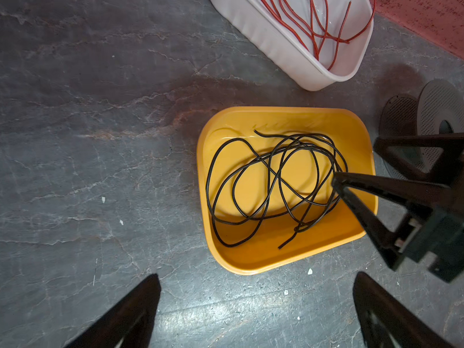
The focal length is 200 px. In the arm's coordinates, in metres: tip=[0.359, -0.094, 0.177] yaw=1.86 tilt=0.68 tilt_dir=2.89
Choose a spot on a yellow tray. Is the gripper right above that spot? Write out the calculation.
Yellow tray: at (344, 121)
Spot straight below the gripper: (212, 240)
Error right in the image ≈ 0.184 m
Error up in the image ≈ 0.136 m
Image right, in the arm's axes = (cos(yaw), sin(yaw)) = (cos(1.86), sin(1.86)) = (-0.285, 0.958)
Image up, in the arm's axes = (-sin(yaw), cos(yaw)) = (-0.958, -0.285)
Move = error right × image right + error up × image up = 0.184 × (-0.285, 0.958) + 0.136 × (-0.958, -0.285) = (-0.183, 0.138) m
Goal = tip + move = (0.359, -0.094) + (-0.183, 0.138) = (0.176, 0.044) m
Length of the move = √((-0.183)² + 0.138²) = 0.229 m
Lined up (within 0.02 m)? 0.229 ≥ 0.02, so no
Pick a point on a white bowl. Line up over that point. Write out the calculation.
White bowl: at (246, 13)
Spot straight below the gripper: (212, 240)
Error right in the image ≈ 0.039 m
Error up in the image ≈ 0.250 m
Image right, in the arm's axes = (cos(yaw), sin(yaw)) = (cos(1.86), sin(1.86)) = (-0.285, 0.958)
Image up, in the arm's axes = (-sin(yaw), cos(yaw)) = (-0.958, -0.285)
Move = error right × image right + error up × image up = 0.039 × (-0.285, 0.958) + 0.250 × (-0.958, -0.285) = (-0.251, -0.034) m
Goal = tip + move = (0.359, -0.094) + (-0.251, -0.034) = (0.108, -0.128) m
Length of the move = √((-0.251)² + (-0.034)²) = 0.253 m
Already lined up (within 0.02 m)? 0.253 ≥ 0.02, so no
